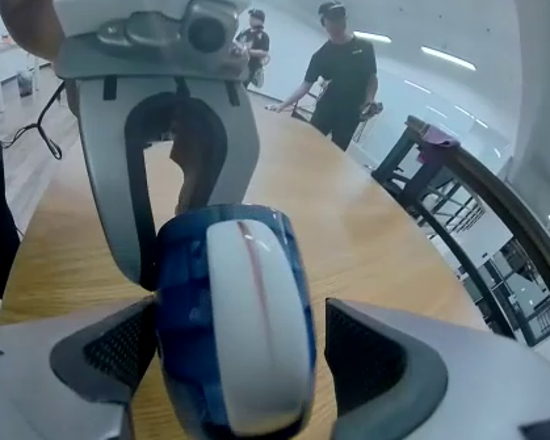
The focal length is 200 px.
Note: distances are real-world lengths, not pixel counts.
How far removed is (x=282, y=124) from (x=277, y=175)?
41.7cm

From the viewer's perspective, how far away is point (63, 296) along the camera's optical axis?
0.310ft

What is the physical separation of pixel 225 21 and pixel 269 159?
337mm

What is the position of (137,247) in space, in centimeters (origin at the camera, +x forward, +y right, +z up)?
(8.7, -7.1, -1.6)

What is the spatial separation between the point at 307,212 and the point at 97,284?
296 millimetres

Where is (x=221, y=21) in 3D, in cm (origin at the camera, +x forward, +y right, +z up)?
(7.9, -2.5, 11.3)

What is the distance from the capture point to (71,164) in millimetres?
168

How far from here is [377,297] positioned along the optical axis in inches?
10.32

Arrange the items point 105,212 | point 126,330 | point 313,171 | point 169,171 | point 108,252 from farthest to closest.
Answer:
point 313,171 > point 169,171 > point 108,252 > point 105,212 > point 126,330

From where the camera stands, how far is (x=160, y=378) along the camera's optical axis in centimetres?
10.6

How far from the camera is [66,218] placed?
0.129 metres

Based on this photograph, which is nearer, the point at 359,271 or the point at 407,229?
the point at 359,271

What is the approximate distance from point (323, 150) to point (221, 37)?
0.614m

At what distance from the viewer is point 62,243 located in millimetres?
115

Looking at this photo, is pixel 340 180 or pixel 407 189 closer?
pixel 340 180

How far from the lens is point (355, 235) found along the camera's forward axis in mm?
346

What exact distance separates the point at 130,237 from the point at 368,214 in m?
0.454

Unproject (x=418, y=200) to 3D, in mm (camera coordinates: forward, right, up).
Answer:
(696, 548, 66)

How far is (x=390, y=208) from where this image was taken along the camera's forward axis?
549 mm

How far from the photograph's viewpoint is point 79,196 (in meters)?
0.151

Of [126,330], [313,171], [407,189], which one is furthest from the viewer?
[407,189]

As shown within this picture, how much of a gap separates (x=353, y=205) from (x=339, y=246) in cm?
16.8

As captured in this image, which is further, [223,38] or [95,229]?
[95,229]
